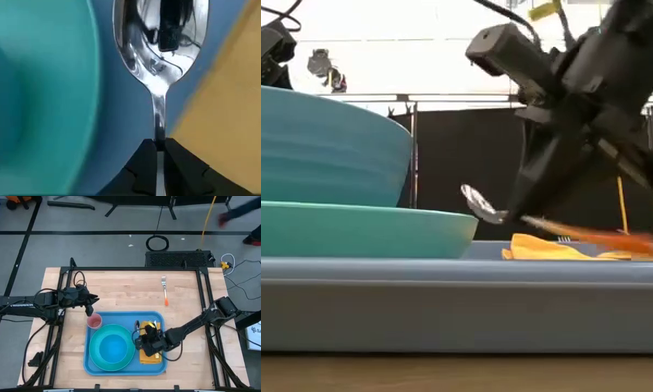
<question>The point at <214, 27> closer than the shiny metal spoon @ <159, 22>? Return a boolean.</question>
<answer>False</answer>
<question>For this image, is the point at <250, 101> less than 300 millimeters away from the camera? Return a boolean.</question>
<answer>True</answer>
<question>Please report the distance between the lens and the point at <100, 96>. Answer in mm. Leave out the unit.</question>
<answer>160</answer>
<question>The point at <258, 42> is how far from the camera (mm)? Leave out the unit.</question>
<answer>122</answer>
